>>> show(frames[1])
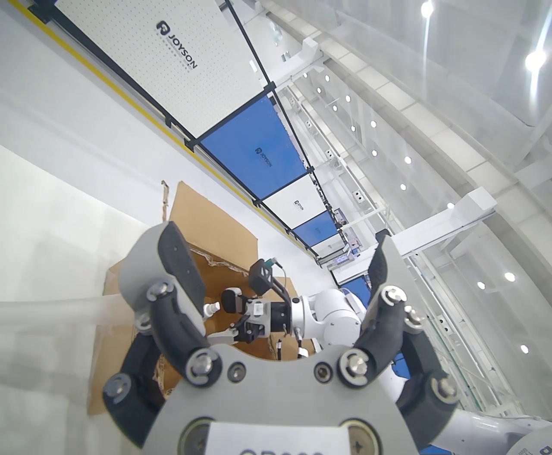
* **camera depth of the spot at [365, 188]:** 6.76 m
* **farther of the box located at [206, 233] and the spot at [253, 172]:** the spot at [253, 172]
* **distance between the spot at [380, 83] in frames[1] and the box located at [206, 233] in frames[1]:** 6.76 m
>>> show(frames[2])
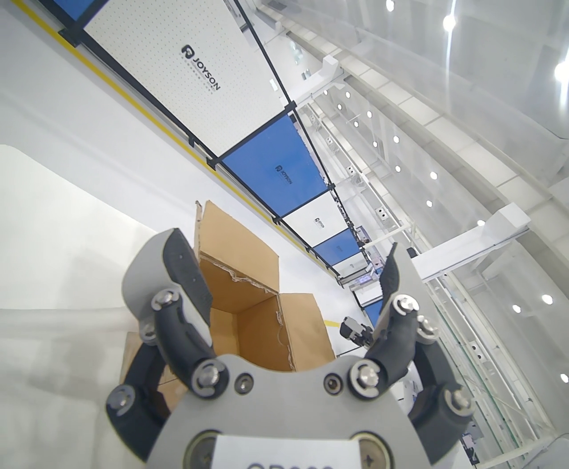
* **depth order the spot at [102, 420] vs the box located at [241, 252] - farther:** the box located at [241, 252]
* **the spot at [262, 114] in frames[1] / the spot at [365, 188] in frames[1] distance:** 5.38 m
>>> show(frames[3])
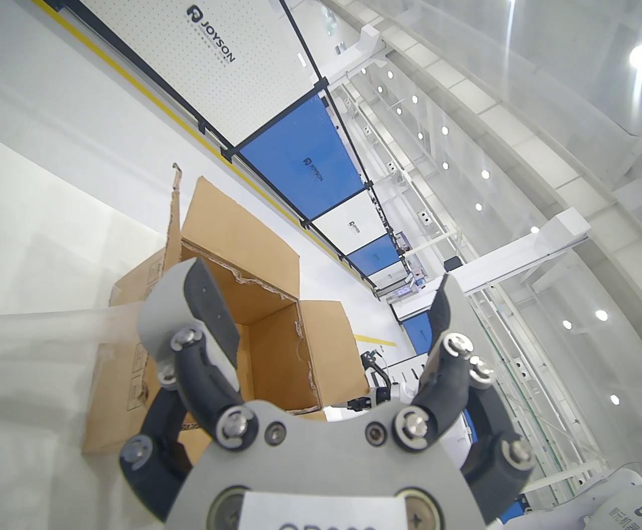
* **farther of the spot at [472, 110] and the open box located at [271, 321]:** the spot at [472, 110]
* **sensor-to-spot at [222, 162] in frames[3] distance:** 2.15 m
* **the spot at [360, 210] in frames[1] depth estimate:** 6.60 m
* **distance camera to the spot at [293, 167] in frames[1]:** 3.10 m
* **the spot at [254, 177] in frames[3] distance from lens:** 2.56 m
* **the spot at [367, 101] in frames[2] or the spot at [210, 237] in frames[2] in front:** the spot at [210, 237] in frames[2]
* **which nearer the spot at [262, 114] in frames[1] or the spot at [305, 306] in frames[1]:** the spot at [305, 306] in frames[1]
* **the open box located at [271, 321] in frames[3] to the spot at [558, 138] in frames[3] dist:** 6.16 m
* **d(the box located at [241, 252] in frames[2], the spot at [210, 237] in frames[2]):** 0.10 m
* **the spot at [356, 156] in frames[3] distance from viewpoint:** 2.76 m
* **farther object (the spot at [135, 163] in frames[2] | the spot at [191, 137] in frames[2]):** the spot at [191, 137] in frames[2]
